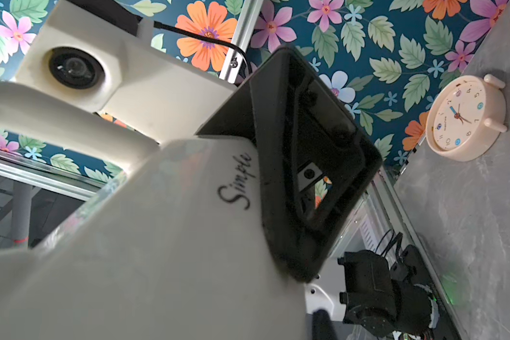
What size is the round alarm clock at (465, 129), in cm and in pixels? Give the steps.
True span ≈ 13.1 cm
Opposite edges: (463, 76), (467, 160)
Span in the image = √((467 − 463)² + (160 − 76)²) = 84 px
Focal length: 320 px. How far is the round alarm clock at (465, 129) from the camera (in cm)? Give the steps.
Depth = focal length × true span / span in the image = 320 × 13.1 / 84 = 49.9 cm
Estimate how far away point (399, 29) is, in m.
0.620
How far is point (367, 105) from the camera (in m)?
0.687
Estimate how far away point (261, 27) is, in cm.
60.4
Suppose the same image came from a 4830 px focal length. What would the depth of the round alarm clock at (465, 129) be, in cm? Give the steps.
Depth = focal length × true span / span in the image = 4830 × 13.1 / 84 = 753.2 cm
